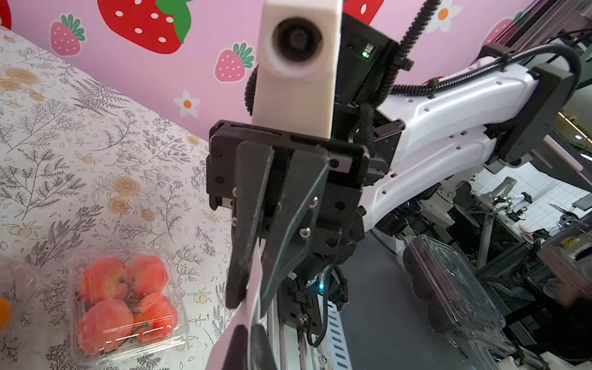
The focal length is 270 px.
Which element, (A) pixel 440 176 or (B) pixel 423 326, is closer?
(A) pixel 440 176

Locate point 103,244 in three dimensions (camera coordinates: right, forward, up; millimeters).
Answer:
(-222, 282, -64)

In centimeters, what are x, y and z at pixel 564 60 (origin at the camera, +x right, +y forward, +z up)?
(28.6, 34.6, 12.8)

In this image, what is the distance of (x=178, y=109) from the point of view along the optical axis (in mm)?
591

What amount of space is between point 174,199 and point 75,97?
0.860ft

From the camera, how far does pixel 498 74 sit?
33.3 centimetres

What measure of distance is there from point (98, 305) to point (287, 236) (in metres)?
0.21

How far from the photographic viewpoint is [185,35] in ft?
1.71

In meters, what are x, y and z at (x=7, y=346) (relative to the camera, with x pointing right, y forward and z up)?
(-0.225, 0.179, -0.118)

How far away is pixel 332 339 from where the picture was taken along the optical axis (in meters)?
0.40

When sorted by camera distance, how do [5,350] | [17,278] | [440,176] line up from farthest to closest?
[440,176] → [17,278] → [5,350]

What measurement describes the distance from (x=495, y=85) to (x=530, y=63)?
0.335 ft

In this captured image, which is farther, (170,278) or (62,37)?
(62,37)

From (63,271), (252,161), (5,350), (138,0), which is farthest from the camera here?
(138,0)

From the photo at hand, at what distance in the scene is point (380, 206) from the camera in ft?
1.14

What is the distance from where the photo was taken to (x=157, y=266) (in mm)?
264

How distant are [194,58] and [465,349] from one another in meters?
0.78

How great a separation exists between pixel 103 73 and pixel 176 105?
0.17 m

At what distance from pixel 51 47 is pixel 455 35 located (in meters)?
0.83

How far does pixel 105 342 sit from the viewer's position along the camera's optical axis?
0.20 meters

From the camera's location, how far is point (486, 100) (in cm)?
32.7

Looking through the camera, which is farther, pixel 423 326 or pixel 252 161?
pixel 423 326

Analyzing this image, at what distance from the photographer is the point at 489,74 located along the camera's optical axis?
12.98 inches
